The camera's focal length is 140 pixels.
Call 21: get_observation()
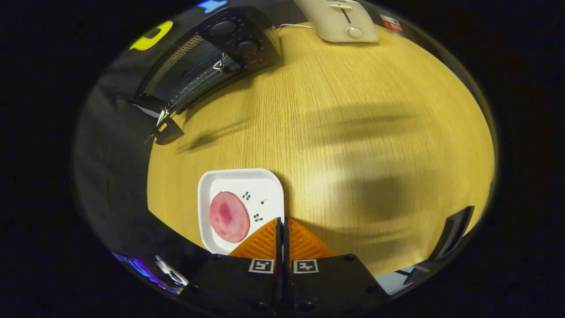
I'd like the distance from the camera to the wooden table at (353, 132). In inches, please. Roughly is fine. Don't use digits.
Six inches.
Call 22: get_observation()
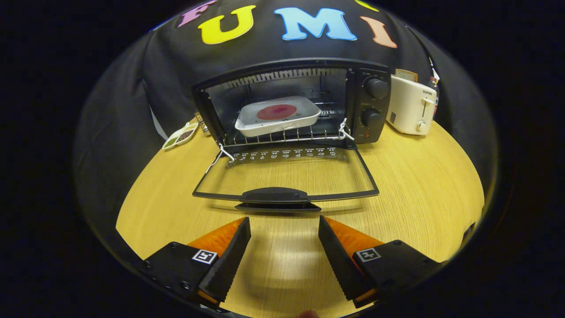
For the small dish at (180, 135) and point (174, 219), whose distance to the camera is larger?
The small dish at (180, 135).
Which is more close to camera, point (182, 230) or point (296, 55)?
Point (182, 230).
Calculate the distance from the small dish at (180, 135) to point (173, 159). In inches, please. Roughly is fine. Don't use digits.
Five inches.
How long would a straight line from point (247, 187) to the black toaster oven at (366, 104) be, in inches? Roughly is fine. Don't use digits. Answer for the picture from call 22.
Nine inches.
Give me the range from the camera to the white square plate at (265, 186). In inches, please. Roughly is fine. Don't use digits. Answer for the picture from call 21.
Seven inches.
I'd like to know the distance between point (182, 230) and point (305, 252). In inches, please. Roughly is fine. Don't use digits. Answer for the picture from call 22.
Eight inches.
